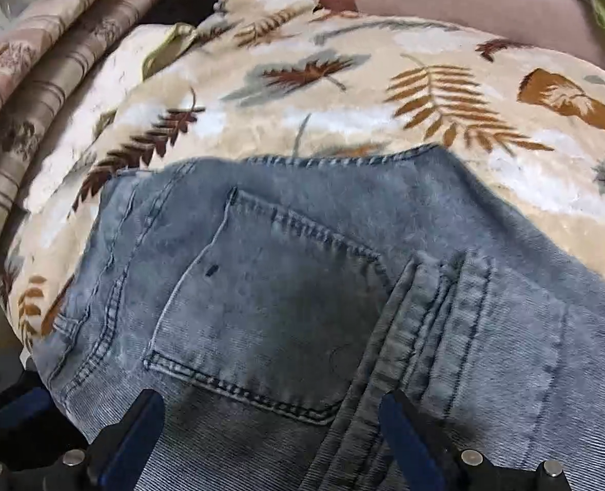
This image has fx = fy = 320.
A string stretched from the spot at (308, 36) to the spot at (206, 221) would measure 37.8 centimetres.
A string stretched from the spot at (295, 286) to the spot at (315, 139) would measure 14.0 centimetres.
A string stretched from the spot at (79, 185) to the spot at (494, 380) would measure 44.3 centimetres.
